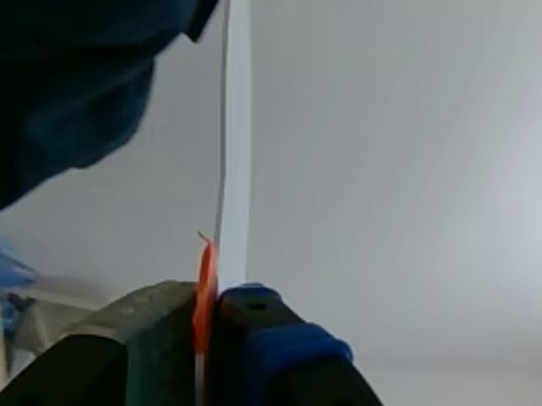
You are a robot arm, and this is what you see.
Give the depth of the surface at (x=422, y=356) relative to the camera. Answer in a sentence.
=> I'd estimate 2.45 m.
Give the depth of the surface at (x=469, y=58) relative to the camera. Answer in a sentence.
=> I'd estimate 1.36 m.
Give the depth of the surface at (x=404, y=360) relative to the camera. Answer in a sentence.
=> I'd estimate 2.50 m.
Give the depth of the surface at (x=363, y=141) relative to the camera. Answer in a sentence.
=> I'd estimate 1.58 m.
